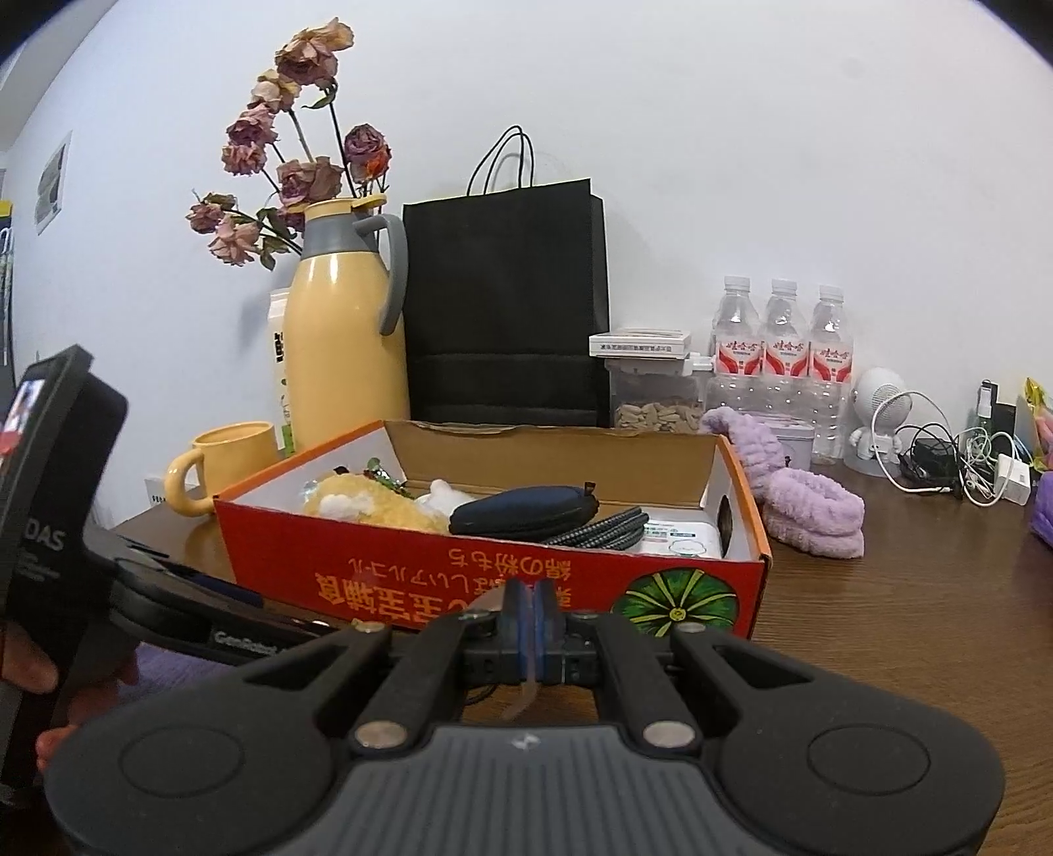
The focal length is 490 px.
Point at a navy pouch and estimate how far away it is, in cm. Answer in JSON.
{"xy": [524, 512], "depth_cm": 25.0}
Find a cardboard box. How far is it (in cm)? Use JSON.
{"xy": [337, 569], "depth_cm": 25.4}
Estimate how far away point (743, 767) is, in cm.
4.6
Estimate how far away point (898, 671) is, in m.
0.194
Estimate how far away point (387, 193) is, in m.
0.637
